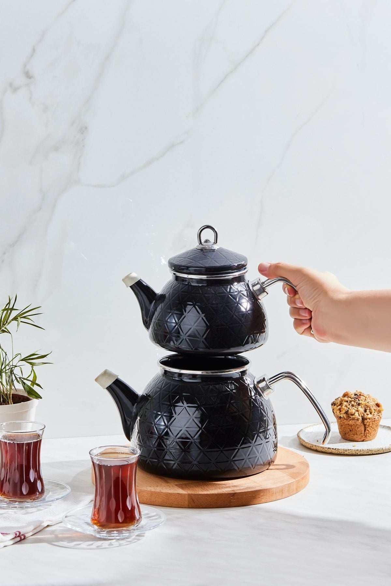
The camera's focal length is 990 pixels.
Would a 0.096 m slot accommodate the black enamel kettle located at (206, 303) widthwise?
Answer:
no
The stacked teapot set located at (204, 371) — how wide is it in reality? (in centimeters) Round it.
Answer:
32
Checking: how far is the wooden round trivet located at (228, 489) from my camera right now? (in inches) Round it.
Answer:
48
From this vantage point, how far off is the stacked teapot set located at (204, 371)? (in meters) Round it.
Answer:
1.25
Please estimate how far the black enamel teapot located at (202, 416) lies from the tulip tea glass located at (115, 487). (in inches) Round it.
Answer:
6
